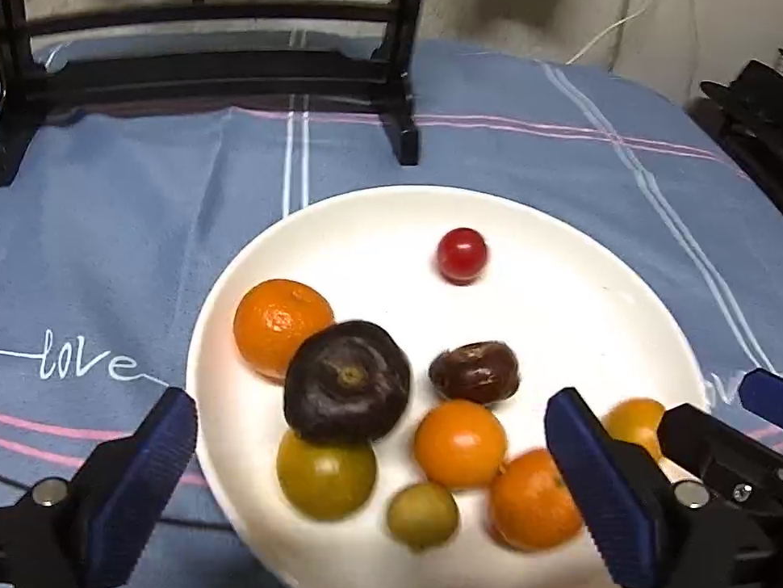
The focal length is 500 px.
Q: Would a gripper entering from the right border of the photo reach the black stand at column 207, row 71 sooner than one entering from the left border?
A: no
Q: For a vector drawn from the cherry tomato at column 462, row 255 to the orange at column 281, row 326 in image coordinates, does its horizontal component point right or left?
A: left
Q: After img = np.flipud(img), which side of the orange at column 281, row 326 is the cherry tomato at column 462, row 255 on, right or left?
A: right
